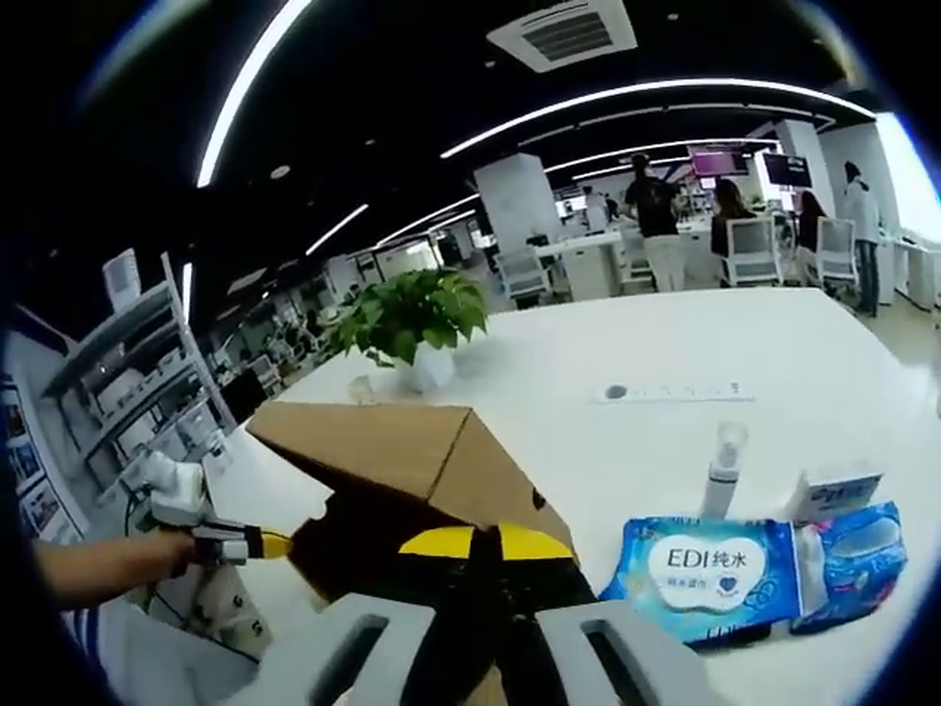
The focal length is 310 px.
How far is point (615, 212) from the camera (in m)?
4.814
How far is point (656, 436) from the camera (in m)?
0.377
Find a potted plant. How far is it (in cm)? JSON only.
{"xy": [406, 322], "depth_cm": 65.8}
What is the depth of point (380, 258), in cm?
563.1
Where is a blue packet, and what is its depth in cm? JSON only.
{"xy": [710, 580], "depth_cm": 15.8}
